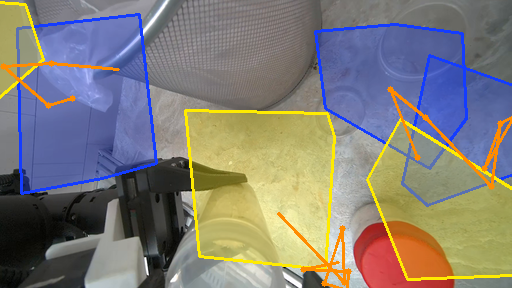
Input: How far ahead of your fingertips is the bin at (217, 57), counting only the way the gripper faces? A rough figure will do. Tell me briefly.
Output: About 13 cm along the axis.
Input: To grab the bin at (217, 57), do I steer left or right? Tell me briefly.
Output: Hmm, left.
